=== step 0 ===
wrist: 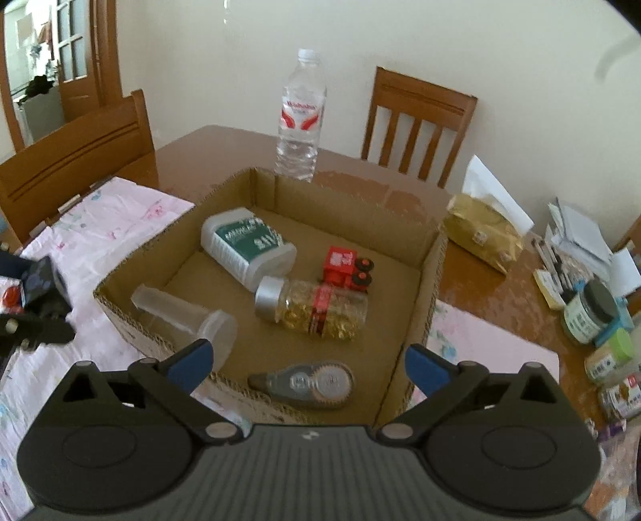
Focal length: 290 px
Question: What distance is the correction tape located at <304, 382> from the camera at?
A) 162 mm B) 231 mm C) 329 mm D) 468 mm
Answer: B

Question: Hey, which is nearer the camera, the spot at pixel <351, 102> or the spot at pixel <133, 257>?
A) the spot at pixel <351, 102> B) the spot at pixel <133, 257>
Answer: B

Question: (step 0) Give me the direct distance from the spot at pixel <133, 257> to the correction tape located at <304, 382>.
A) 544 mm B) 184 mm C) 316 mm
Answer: B

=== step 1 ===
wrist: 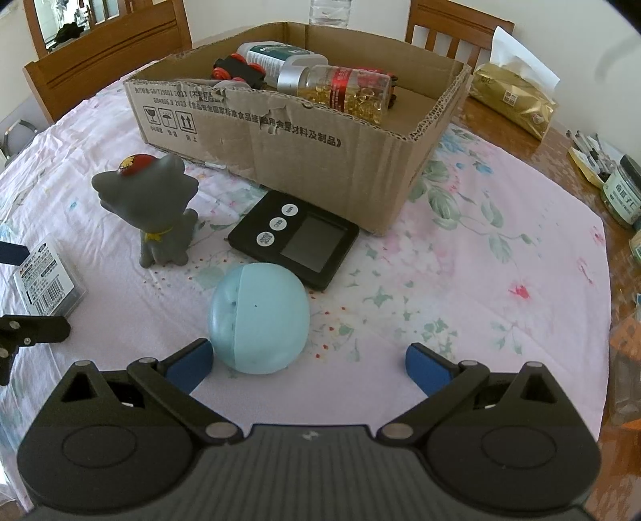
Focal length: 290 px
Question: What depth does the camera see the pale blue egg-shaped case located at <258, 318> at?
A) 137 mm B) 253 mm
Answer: A

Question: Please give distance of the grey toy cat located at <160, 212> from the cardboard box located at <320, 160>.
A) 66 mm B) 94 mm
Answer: B

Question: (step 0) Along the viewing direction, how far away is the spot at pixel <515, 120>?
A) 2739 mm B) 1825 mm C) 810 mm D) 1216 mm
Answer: C

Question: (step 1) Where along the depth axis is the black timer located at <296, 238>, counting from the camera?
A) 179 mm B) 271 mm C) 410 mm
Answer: A

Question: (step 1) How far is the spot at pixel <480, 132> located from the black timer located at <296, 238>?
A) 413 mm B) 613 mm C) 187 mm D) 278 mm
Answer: D

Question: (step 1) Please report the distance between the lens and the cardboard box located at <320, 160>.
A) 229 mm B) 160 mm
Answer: B

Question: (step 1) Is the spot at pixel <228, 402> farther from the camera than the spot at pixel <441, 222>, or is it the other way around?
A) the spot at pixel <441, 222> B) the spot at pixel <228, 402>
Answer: A

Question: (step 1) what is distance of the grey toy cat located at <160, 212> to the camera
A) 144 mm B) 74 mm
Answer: A

